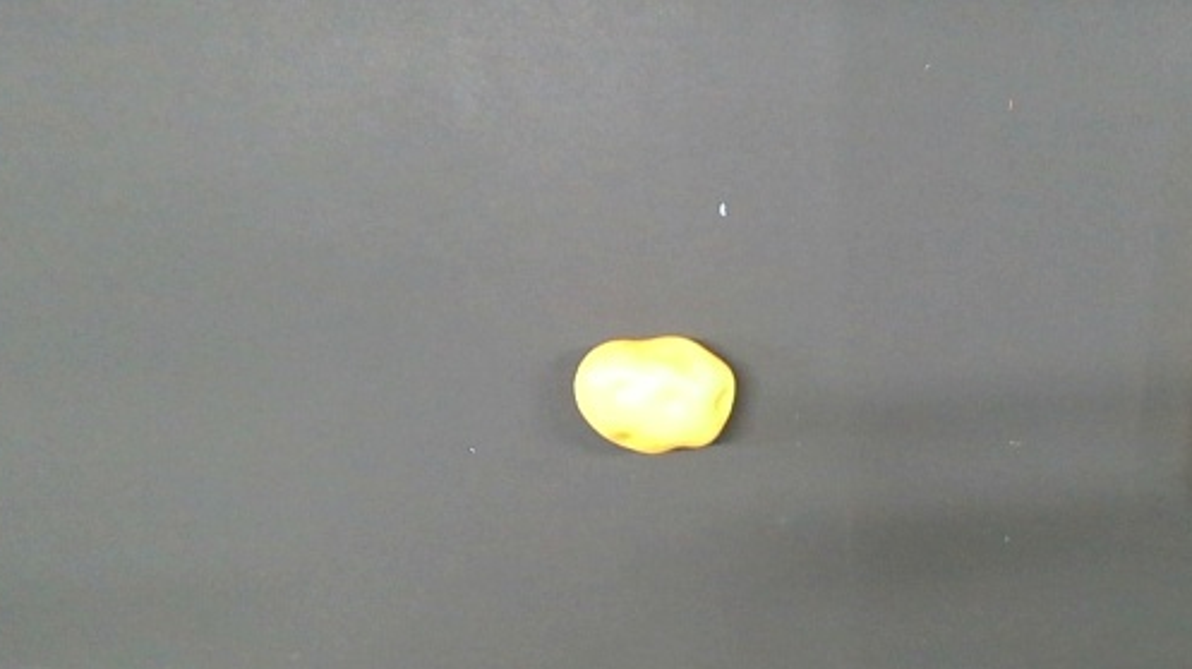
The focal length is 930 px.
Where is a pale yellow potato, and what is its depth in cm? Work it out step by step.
Pixel: (660, 394)
Opposite edges: (576, 394), (732, 394)
Apparent size = 732 − 576 = 156 px
Physical size ≈ 9.0 cm
Depth = focal length × physical size ÷ apparent size = 930 × 9.0 ÷ 156 = 53.7 cm
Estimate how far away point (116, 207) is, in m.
0.56
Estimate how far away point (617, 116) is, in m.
0.54
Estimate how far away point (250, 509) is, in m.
0.60
